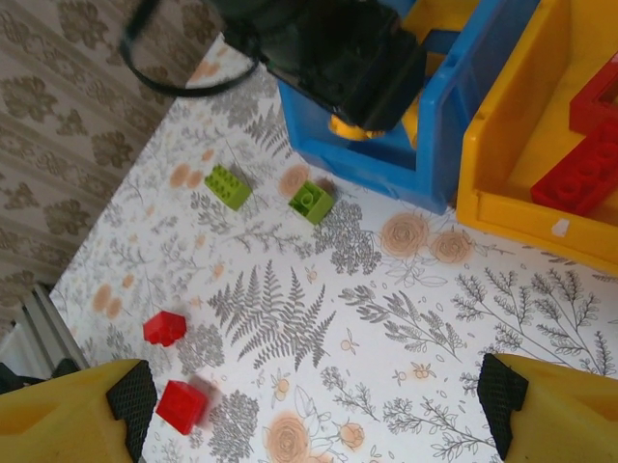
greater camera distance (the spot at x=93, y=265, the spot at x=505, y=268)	The spot at x=93, y=265.
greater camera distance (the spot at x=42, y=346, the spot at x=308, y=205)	The spot at x=42, y=346.
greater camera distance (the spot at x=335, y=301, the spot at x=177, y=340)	The spot at x=177, y=340.
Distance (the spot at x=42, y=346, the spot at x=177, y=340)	29.5 cm.
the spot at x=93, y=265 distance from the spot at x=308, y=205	40.1 cm.
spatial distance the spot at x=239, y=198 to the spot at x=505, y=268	28.8 cm.
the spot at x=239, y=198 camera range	43.9 cm.
